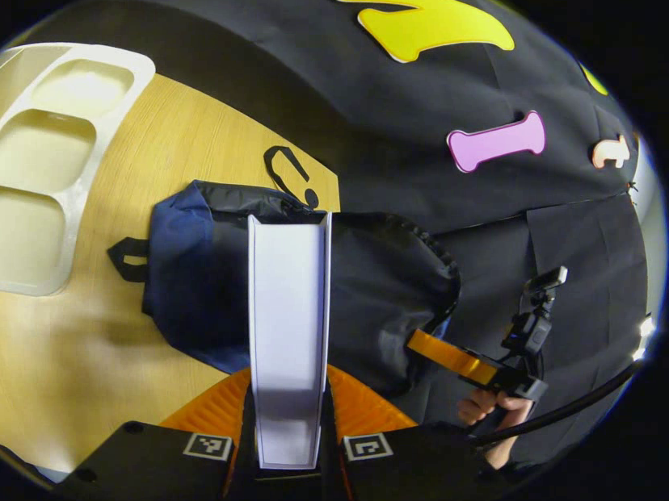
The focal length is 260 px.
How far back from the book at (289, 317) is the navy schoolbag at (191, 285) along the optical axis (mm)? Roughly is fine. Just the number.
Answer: 195
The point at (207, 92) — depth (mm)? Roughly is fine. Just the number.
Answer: 366
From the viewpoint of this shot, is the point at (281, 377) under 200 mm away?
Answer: Yes.
